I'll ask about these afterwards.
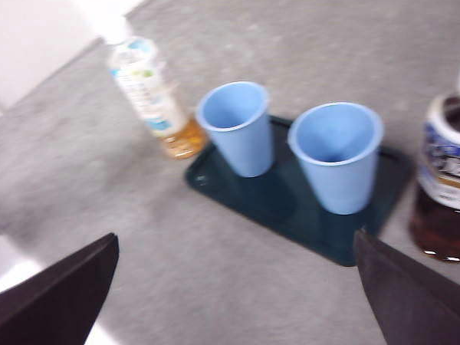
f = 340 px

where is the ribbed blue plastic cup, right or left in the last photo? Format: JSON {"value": "right"}
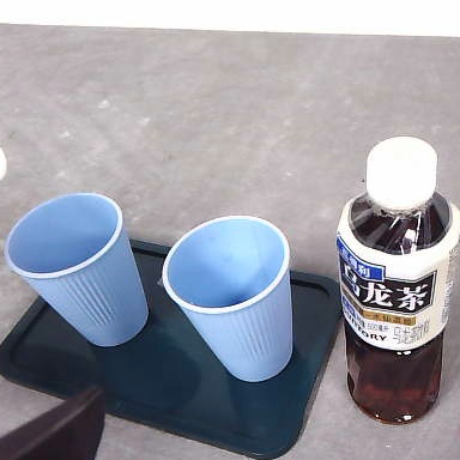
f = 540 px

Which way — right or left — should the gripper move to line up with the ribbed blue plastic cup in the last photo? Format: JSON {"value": "left"}
